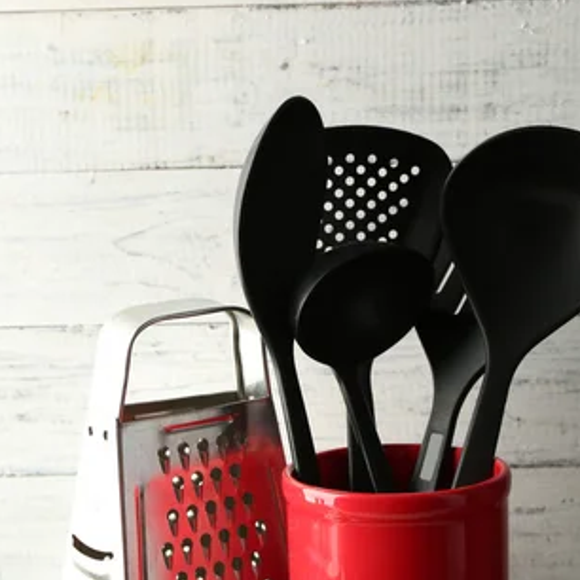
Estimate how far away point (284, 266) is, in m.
0.761
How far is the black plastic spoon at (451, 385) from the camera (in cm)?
81.9
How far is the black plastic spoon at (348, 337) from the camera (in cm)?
77.4
